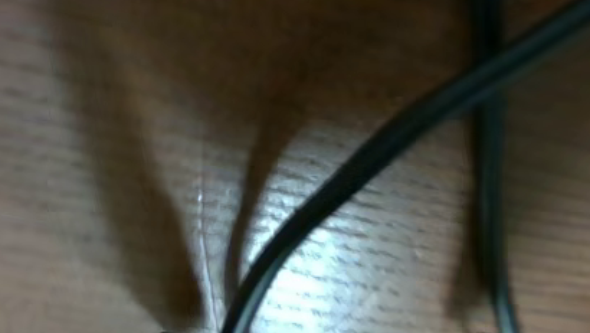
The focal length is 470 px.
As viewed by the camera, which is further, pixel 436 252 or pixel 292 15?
pixel 436 252

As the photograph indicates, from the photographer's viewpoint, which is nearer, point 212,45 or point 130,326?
point 212,45

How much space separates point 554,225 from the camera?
9.0 cm

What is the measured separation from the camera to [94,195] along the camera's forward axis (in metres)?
0.086

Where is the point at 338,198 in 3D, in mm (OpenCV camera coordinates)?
(8, 6, 84)

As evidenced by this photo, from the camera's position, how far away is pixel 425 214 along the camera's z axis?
0.089m

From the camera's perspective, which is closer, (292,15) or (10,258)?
(292,15)

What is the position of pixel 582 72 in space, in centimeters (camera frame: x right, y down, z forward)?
(4.8, -1.6, 7.6)

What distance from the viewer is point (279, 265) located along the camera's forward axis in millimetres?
90

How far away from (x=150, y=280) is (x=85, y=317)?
1.8 cm

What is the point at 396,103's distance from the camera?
3.07 inches

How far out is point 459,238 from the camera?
9.1cm

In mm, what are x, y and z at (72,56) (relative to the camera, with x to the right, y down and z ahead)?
(-34, -17, 74)

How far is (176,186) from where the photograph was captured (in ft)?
0.279

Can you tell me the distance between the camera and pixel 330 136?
81 millimetres

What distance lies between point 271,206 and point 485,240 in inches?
1.70

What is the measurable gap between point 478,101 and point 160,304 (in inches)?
2.89

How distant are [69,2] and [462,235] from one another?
7.8 cm

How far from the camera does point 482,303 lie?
0.327ft

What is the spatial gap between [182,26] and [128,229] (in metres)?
0.039

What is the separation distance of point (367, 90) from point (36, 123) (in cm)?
5.4
